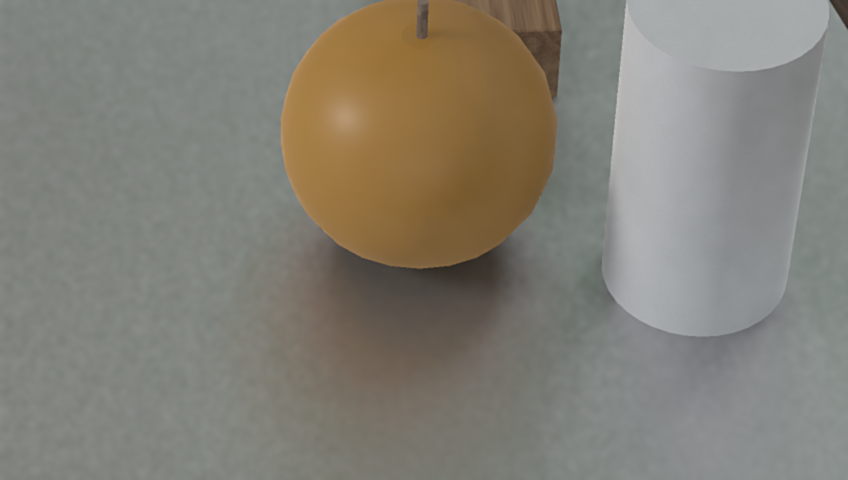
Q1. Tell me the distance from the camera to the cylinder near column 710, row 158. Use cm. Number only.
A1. 62.7

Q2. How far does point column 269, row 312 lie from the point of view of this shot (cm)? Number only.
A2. 66.9

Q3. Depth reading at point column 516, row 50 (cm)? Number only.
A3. 65.8

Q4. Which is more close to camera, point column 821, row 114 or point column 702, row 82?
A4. point column 702, row 82

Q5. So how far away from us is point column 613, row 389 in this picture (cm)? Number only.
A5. 65.4

